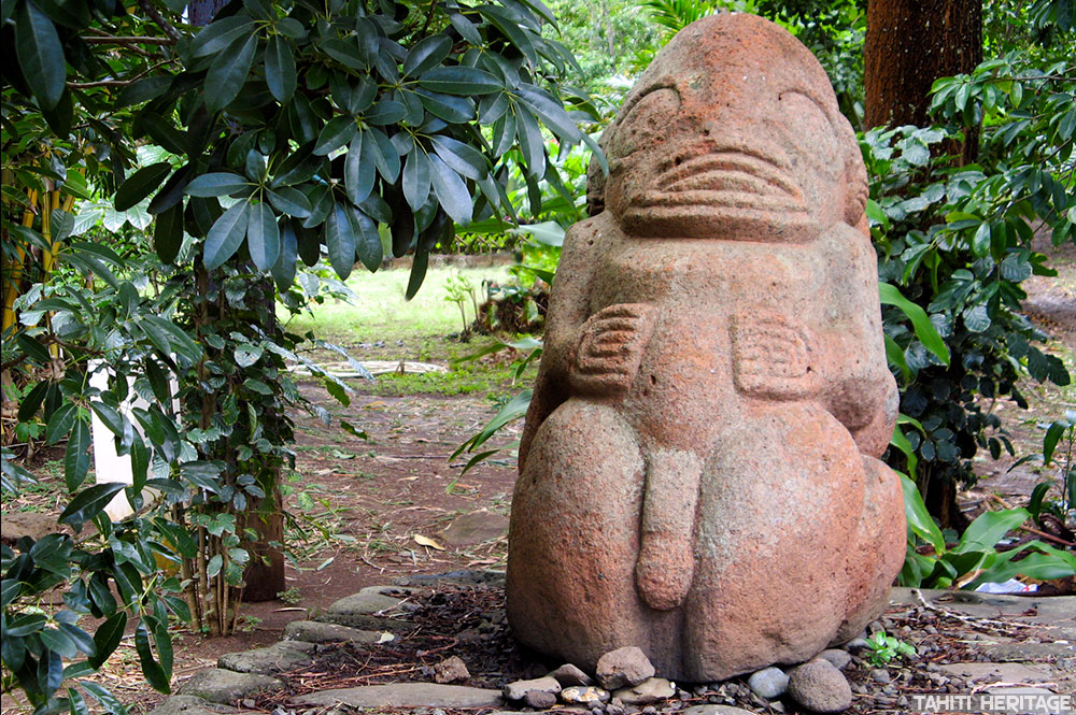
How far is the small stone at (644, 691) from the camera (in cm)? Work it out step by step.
Opposite edges: (613, 702), (674, 684)
Actual span ≈ 16.4 cm
Span in the image = √((674 − 613)² + (702 − 684)²) = 64 px
Focal length ≈ 990 px
Depth = focal length × actual span ÷ span in the image = 990 × 16.4 ÷ 64 = 253.7 cm
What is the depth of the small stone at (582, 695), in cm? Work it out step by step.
Opposite edges: (560, 697), (610, 695)
Actual span ≈ 12.7 cm
Span in the image = √((610 − 560)² + (697 − 695)²) = 50 px
Depth = focal length × actual span ÷ span in the image = 990 × 12.7 ÷ 50 = 251.5 cm
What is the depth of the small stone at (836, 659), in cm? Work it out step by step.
Opposite edges: (824, 650), (848, 664)
Actual span ≈ 8.0 cm
Span in the image = √((848 − 824)² + (664 − 650)²) = 28 px
Depth = focal length × actual span ÷ span in the image = 990 × 8.0 ÷ 28 = 282.9 cm
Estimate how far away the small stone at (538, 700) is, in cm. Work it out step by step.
Opposite edges: (523, 698), (556, 702)
Actual span ≈ 8.4 cm
Span in the image = √((556 − 523)² + (702 − 698)²) = 33 px
Depth = focal length × actual span ÷ span in the image = 990 × 8.4 ÷ 33 = 252.0 cm
